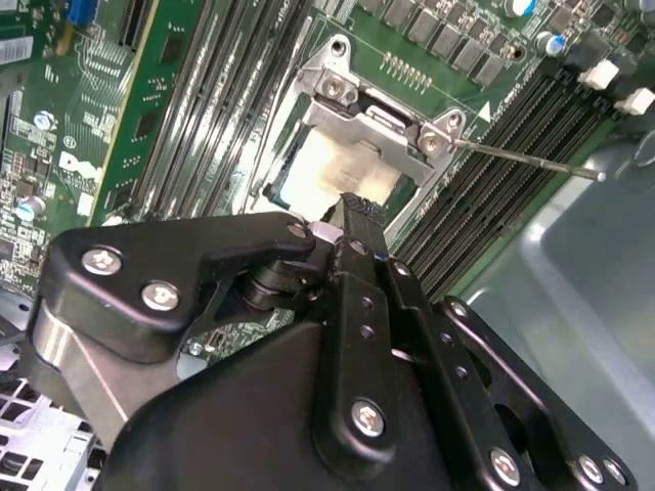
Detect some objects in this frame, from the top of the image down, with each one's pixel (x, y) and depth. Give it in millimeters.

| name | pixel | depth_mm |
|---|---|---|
| black memory slot | [136, 23] | 141 |
| cylindrical capacitor | [550, 44] | 147 |
| white plastic connector | [599, 77] | 143 |
| white plastic connector | [639, 102] | 148 |
| green motherboard | [145, 109] | 145 |
| black memory slot | [551, 118] | 166 |
| cylindrical capacitor | [29, 209] | 181 |

